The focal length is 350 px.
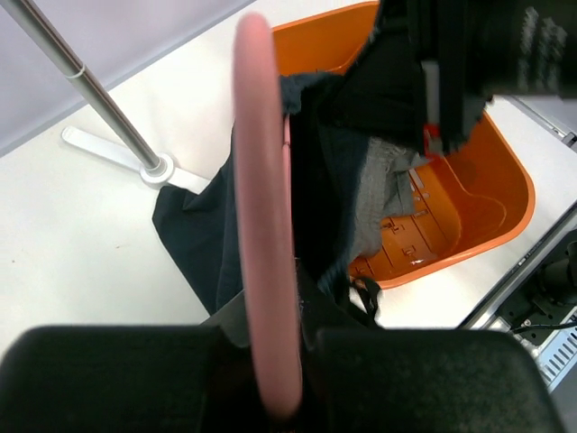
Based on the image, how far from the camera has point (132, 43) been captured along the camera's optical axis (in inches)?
25.56

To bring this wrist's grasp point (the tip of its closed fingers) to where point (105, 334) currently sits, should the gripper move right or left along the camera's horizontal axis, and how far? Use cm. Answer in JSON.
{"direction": "left", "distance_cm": 1.6}

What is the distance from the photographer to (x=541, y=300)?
20.06 inches

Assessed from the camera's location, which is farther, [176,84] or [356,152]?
[176,84]

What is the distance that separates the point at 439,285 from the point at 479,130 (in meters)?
0.231

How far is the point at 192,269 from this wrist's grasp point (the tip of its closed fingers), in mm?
405

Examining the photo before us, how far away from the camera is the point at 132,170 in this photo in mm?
591

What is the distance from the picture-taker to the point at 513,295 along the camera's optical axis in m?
0.520

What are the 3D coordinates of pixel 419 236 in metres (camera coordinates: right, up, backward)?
(0.198, -0.026, -0.536)

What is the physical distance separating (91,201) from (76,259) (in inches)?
3.85

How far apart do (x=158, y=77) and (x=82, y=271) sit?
0.381 meters

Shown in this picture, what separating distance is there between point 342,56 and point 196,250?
0.390 metres

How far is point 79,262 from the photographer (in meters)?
0.542

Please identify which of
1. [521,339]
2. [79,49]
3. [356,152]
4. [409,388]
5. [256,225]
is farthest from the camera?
[79,49]

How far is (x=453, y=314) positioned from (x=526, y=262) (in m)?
0.149

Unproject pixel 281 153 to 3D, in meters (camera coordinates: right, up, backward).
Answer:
(-0.001, 0.012, -0.062)

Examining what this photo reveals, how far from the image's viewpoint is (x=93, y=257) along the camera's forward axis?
1.786 ft

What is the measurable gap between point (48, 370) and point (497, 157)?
19.82 inches

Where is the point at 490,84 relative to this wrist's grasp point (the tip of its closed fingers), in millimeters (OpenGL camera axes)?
(89, 78, -1)

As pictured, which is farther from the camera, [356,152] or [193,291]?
[193,291]

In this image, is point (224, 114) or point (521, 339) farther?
point (224, 114)

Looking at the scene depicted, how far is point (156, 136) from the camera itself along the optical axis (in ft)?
2.033

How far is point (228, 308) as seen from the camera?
89 mm

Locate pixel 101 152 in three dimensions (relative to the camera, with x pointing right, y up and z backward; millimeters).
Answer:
(-317, 114, -586)

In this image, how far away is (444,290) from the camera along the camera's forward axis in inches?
20.87

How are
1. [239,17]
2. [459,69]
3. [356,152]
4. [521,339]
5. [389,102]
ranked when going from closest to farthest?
[459,69] < [389,102] < [356,152] < [521,339] < [239,17]

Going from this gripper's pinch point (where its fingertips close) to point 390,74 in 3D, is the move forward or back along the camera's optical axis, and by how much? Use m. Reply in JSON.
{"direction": "forward", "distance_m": 0.040}
